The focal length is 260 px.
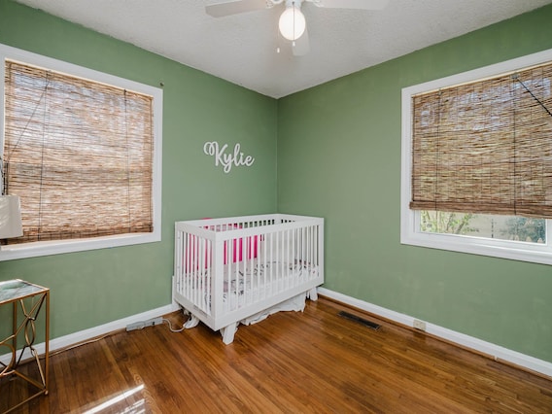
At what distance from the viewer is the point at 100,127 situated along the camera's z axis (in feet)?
7.28

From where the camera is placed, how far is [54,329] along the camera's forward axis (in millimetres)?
2040

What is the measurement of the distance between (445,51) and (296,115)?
5.41ft

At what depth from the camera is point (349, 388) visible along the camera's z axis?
1.62 metres

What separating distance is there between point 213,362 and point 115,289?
1088 millimetres

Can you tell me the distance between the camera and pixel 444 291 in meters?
2.13

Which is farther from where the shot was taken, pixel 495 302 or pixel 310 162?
pixel 310 162

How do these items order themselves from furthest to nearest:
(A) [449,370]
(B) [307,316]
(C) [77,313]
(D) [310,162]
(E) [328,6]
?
(D) [310,162] → (B) [307,316] → (C) [77,313] → (A) [449,370] → (E) [328,6]

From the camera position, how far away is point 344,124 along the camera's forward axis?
2.79 m

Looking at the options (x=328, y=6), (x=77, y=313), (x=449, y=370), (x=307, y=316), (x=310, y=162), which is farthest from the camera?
(x=310, y=162)

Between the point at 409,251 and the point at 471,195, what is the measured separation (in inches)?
26.6

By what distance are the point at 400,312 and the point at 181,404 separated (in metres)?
1.91

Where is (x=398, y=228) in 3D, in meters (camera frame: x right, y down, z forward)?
(1.15, 0.20, 2.39)

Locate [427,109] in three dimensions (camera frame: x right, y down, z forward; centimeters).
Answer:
(133, -85, 223)

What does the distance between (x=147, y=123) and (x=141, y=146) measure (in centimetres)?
22

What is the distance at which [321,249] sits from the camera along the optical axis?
294 cm

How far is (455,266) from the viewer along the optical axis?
81.7 inches

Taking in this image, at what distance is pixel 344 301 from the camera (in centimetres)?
279

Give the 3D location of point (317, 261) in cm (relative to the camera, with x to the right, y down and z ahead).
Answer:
(47, 62, 294)

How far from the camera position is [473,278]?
1986 mm

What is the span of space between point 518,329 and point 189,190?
297cm

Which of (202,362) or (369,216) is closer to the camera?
(202,362)
